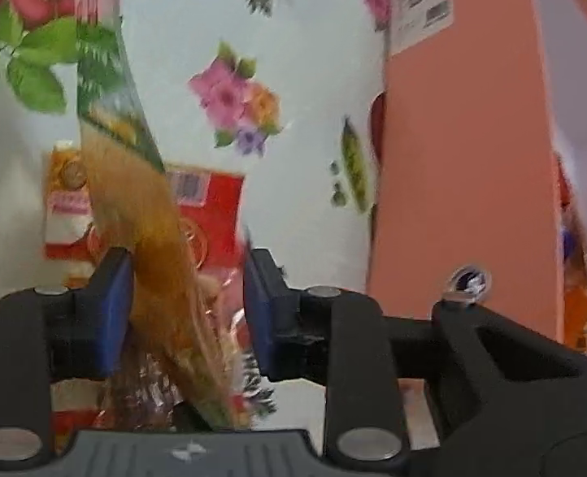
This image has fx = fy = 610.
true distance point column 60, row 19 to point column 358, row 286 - 0.209 metres
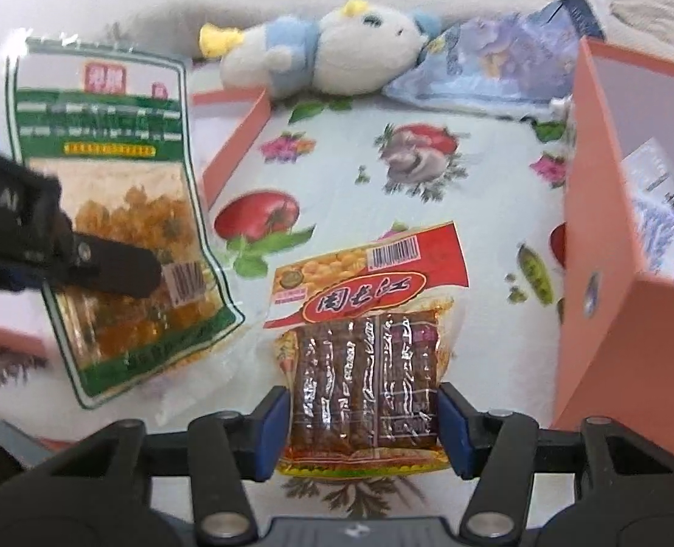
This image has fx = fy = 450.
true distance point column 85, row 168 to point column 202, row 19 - 0.596 metres
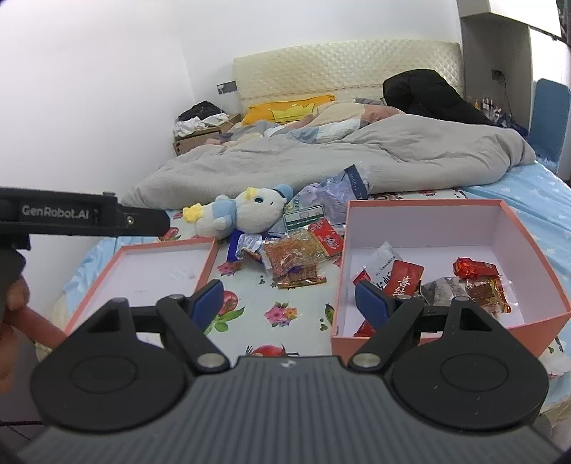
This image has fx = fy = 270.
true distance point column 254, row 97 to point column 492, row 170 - 1.772 metres
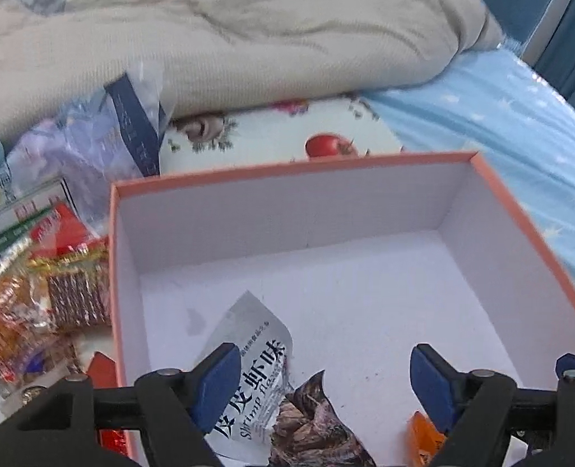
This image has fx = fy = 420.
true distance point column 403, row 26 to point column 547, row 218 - 0.388 metres
